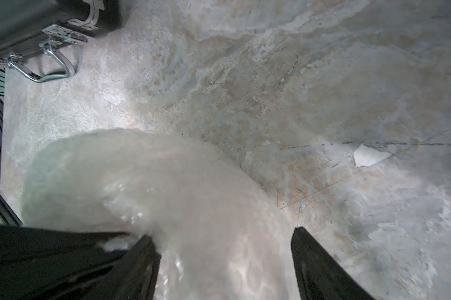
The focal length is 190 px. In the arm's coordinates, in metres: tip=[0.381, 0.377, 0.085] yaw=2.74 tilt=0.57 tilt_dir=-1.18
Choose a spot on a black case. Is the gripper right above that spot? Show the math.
Black case: at (9, 2)
Where the gripper would land: (259, 188)
Gap right in the picture: about -0.246 m
Gap up in the picture: about 0.166 m
Picture right, in the arm's axes = (cos(yaw), sin(yaw)) = (cos(2.74), sin(2.74)) = (-0.920, 0.391)
Picture up, in the arm's axes = (-sin(yaw), cos(yaw)) = (-0.391, -0.920)
Move = gap right * picture right + gap up * picture up = -0.246 * (-0.920, 0.391) + 0.166 * (-0.391, -0.920) = (0.161, -0.249) m
Goal = tip + move = (0.381, 0.377) + (0.161, -0.249) = (0.542, 0.128) m
Distance to move = sqrt(0.161^2 + (-0.249)^2) = 0.297 m
Lined up (within 0.02 m)? 0.297 >= 0.02, so no
